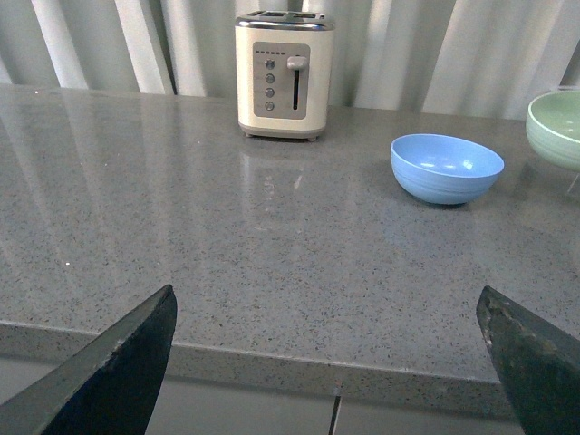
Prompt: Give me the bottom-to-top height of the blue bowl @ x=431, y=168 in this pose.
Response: 2.2 inches.

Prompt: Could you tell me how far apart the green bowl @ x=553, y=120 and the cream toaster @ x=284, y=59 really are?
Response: 14.7 inches.

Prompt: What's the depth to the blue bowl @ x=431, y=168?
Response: 19.7 inches.

